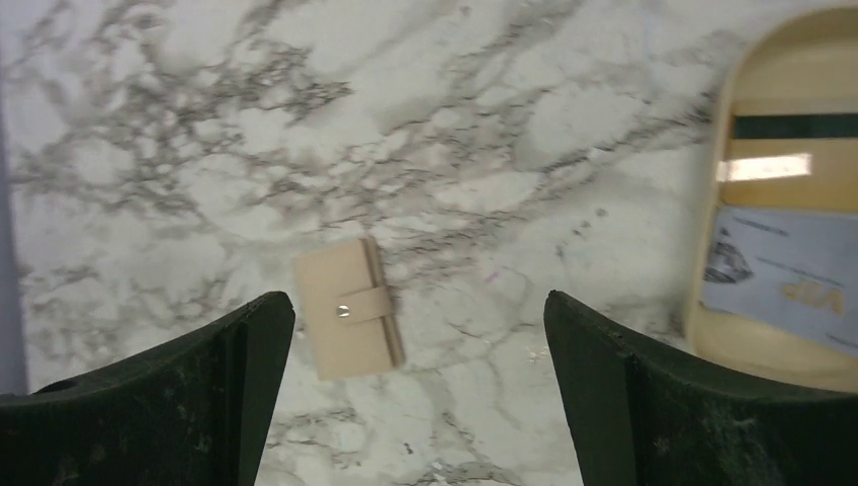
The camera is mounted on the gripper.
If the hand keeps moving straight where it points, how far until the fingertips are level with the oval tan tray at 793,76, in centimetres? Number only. 13.5
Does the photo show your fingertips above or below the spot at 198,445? above
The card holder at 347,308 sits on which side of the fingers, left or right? left
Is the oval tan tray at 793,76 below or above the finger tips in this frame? above
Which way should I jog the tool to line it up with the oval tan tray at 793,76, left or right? right
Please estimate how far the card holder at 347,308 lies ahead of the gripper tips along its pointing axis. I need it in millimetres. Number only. 99
